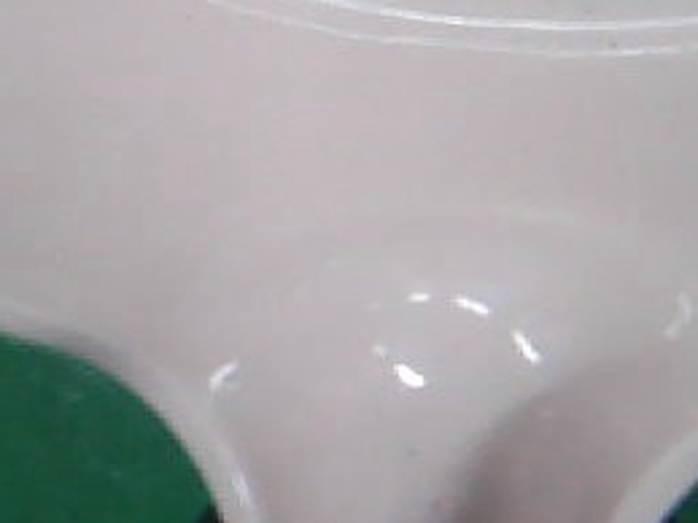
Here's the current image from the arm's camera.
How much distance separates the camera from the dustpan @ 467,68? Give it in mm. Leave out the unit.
137
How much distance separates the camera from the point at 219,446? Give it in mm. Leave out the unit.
105
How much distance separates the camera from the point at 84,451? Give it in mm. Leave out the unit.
208
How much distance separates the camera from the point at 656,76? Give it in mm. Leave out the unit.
131
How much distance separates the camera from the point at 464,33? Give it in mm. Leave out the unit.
141
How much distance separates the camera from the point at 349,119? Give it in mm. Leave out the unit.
130
